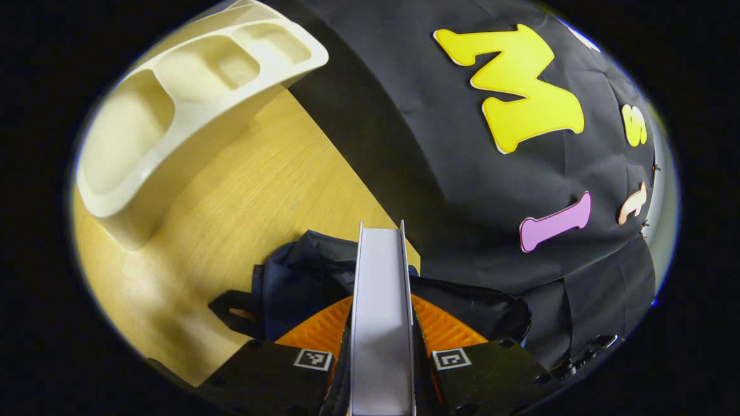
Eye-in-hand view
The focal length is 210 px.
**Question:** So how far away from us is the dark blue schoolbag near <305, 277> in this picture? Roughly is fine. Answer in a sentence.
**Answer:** The dark blue schoolbag near <305, 277> lies at roughly 225 mm from the camera.

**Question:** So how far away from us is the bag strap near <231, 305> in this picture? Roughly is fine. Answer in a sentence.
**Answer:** The bag strap near <231, 305> lies at roughly 158 mm from the camera.

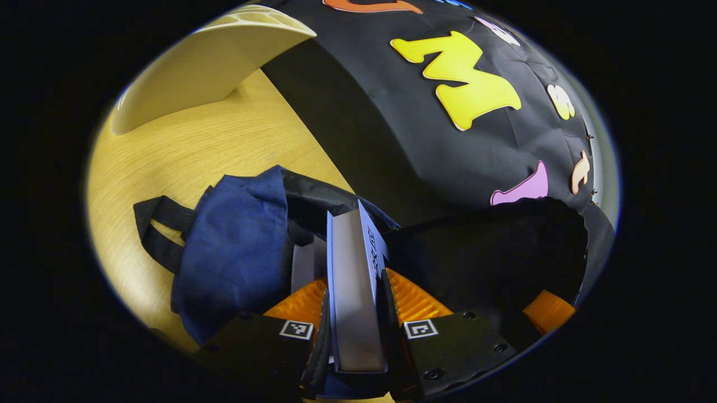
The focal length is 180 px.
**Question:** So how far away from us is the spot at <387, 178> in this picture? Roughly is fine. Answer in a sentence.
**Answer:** The spot at <387, 178> lies at roughly 448 mm from the camera.

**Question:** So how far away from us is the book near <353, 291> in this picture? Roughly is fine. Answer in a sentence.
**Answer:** The book near <353, 291> lies at roughly 108 mm from the camera.

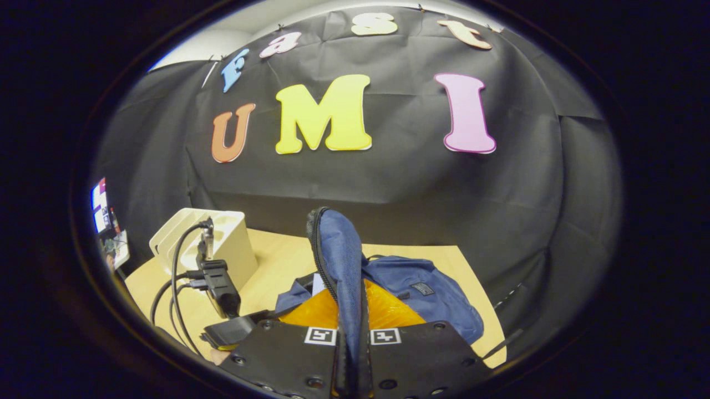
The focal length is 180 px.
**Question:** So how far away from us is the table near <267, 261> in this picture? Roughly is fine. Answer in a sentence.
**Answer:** The table near <267, 261> lies at roughly 520 mm from the camera.

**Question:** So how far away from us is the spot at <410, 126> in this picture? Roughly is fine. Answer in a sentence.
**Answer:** The spot at <410, 126> lies at roughly 442 mm from the camera.

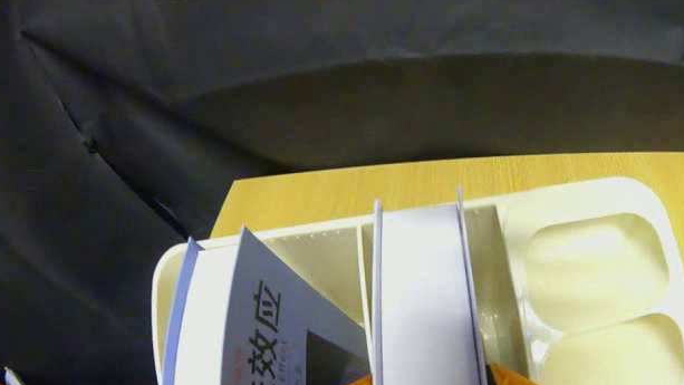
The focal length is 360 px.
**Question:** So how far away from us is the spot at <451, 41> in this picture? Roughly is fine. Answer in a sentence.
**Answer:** The spot at <451, 41> lies at roughly 318 mm from the camera.

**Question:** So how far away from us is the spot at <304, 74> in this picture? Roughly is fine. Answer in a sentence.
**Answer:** The spot at <304, 74> lies at roughly 388 mm from the camera.

